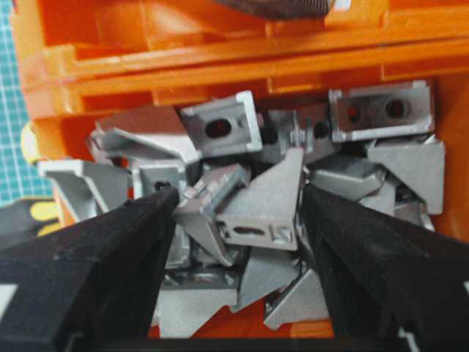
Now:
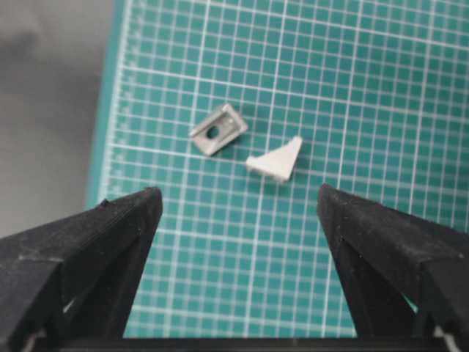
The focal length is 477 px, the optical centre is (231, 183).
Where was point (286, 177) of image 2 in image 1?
out of view
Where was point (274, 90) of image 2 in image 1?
out of view
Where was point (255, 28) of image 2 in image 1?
out of view
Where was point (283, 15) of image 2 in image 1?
out of view
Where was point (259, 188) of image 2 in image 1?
out of view
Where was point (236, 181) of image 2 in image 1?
out of view
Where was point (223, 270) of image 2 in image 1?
out of view
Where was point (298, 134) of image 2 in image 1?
out of view
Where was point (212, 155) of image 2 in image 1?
out of view
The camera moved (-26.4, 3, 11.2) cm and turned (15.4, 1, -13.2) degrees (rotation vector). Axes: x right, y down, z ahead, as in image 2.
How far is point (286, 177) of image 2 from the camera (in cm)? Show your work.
Same point in image 1: out of view, so can't triangulate
Depth by eye: about 28.8 cm
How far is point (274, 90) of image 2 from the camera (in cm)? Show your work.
Same point in image 1: out of view, so can't triangulate
Depth by eye: about 29.6 cm
